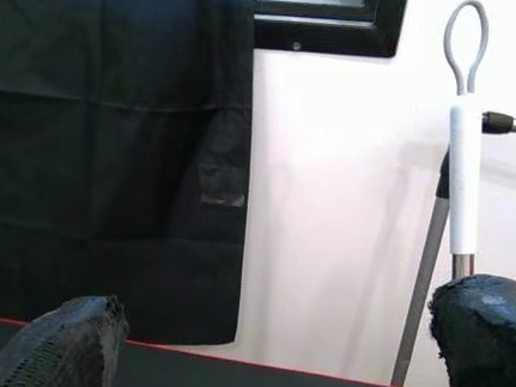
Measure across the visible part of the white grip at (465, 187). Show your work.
Real span ≈ 14.5 cm
Edges: (465, 95), (465, 253)
Apparent span = 253 − 95 = 158 px
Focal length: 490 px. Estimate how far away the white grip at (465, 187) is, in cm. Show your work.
Distance = focal length × real span ÷ apparent span = 490 × 14.5 ÷ 158 = 45.0 cm
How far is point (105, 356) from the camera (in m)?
0.090
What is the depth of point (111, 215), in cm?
71.2
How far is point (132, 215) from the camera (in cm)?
71.7
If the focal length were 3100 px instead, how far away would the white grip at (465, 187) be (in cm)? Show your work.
Distance = focal length × real span ÷ apparent span = 3100 × 14.5 ÷ 158 = 284.5 cm
